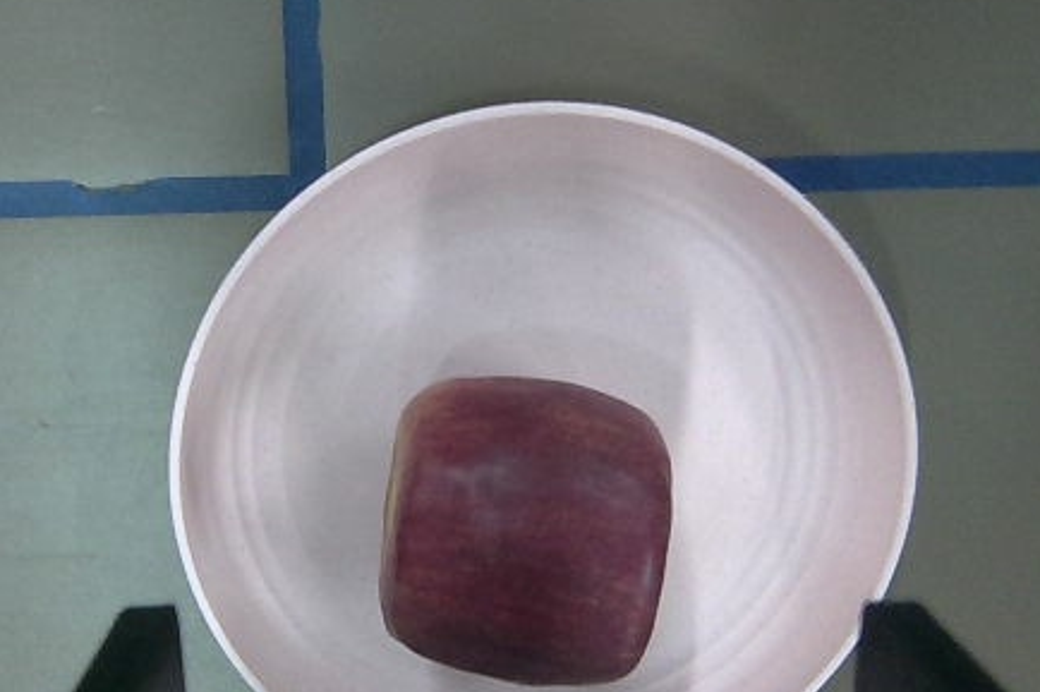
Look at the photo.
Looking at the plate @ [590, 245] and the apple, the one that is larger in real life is the plate.
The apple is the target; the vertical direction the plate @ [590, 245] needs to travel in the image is down.
